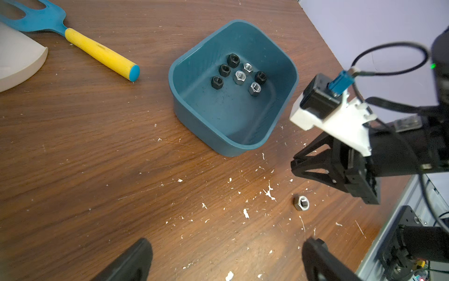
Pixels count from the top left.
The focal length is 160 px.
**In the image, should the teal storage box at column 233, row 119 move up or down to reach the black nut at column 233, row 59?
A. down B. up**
B

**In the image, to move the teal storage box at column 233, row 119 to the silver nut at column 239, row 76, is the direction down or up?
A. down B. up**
B

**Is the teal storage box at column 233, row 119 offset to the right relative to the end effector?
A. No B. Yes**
B

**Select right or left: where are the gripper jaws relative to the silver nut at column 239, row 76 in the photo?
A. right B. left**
B

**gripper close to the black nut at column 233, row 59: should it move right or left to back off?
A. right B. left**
B

